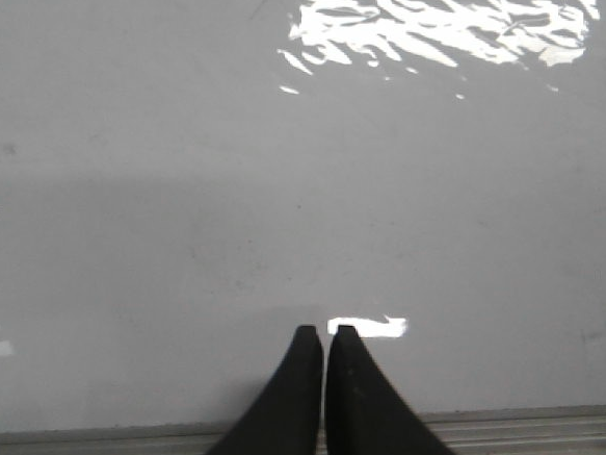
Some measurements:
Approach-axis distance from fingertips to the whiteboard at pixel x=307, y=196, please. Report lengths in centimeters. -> 5.2
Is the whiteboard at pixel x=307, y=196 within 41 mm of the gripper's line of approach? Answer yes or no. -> Yes.
